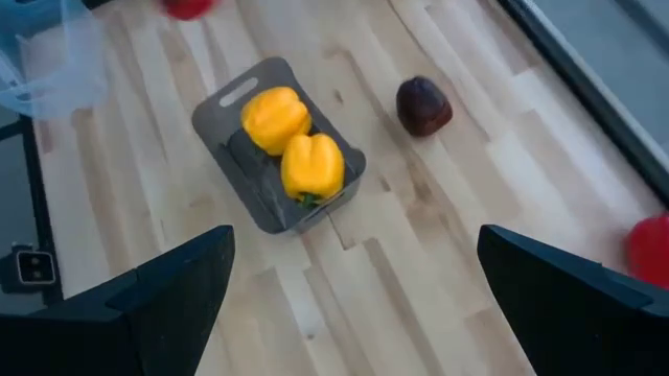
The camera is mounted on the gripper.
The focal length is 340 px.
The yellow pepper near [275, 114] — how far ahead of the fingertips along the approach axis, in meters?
That'd be 0.316 m.
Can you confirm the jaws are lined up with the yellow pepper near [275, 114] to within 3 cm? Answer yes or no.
no
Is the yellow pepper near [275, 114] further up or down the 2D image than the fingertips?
The yellow pepper near [275, 114] is further up in the 2D image.
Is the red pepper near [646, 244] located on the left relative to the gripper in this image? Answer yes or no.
no
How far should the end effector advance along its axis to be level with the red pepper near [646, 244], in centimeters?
Around 21.6 cm to go.
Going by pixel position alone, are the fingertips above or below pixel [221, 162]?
The fingertips appear below pixel [221, 162] in the camera image.
